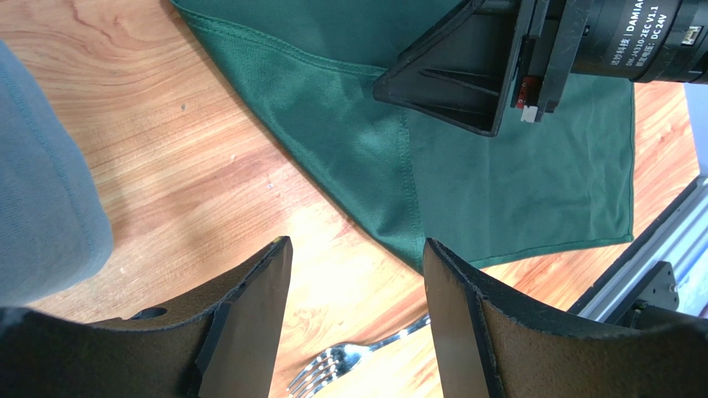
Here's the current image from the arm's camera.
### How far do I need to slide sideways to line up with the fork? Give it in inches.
0.5 inches to the left.

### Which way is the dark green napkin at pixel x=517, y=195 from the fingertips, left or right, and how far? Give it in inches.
5.6 inches to the right.

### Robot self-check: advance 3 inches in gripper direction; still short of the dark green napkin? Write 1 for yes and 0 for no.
1

